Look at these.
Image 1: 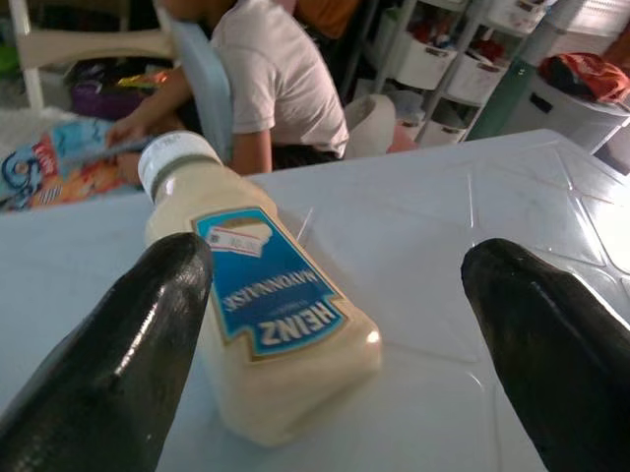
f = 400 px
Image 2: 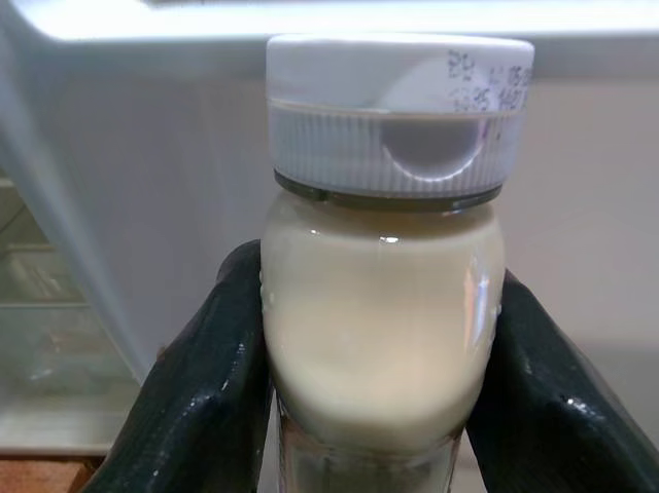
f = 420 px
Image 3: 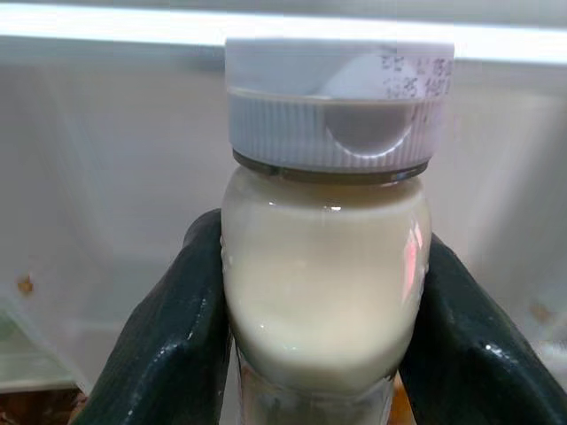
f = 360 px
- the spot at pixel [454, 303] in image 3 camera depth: 6 cm.
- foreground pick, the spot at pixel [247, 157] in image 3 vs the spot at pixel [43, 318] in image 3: The spot at pixel [247, 157] in image 3.
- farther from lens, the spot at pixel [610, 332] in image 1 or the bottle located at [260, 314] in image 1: The bottle located at [260, 314] in image 1.
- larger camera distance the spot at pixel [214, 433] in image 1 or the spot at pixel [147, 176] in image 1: The spot at pixel [147, 176] in image 1.
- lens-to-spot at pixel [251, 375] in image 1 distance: 12 cm.
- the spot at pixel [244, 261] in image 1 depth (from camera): 15 cm.
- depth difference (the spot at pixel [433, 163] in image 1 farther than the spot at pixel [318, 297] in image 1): 18 cm.
